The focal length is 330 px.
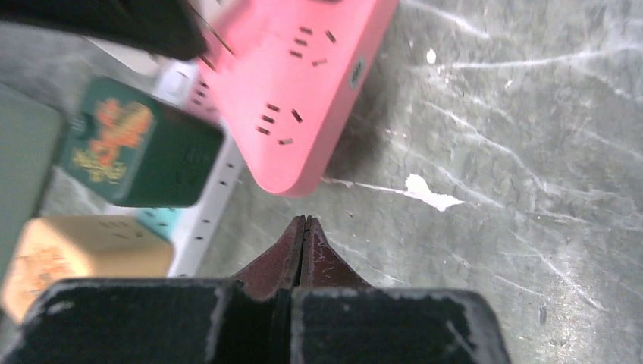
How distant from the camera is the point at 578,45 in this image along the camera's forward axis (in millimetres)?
172

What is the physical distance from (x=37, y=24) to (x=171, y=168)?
8.3 centimetres

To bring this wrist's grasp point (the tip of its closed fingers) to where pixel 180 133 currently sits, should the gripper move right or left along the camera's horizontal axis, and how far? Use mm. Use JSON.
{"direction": "left", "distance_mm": 68}

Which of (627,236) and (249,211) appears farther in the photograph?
(249,211)

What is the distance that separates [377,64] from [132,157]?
0.498ft

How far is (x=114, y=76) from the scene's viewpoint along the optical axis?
29.7 cm

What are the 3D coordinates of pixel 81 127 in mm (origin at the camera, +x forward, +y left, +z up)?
(167, 123, 29)

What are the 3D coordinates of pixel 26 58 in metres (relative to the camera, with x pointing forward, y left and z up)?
(0.348, 0.316, 0.134)

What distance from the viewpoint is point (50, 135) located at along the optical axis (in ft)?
0.98

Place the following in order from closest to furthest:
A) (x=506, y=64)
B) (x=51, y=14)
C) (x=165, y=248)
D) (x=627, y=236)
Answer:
(x=51, y=14), (x=627, y=236), (x=506, y=64), (x=165, y=248)

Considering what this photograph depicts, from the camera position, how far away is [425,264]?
18.9cm

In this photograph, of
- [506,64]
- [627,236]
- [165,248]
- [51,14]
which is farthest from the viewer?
[165,248]

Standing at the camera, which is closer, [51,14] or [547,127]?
[51,14]

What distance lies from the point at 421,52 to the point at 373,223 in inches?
4.29

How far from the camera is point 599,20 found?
170 mm

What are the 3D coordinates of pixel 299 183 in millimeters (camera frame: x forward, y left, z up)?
(161, 10, 0)

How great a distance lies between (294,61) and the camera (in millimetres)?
161

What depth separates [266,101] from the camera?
0.17 meters

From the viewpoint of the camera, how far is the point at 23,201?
11.67 inches

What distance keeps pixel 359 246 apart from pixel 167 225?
0.13 metres

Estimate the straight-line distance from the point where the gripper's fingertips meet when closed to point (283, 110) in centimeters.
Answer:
5.7

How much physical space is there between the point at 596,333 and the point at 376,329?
0.19m

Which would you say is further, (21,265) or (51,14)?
(21,265)

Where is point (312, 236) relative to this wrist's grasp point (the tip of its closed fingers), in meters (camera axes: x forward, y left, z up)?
(-0.036, -0.003, -0.001)

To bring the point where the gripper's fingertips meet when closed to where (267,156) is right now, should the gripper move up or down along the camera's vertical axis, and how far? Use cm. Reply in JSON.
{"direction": "up", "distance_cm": 3.1}

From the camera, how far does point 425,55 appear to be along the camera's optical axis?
0.654 feet

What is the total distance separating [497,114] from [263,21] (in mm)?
137
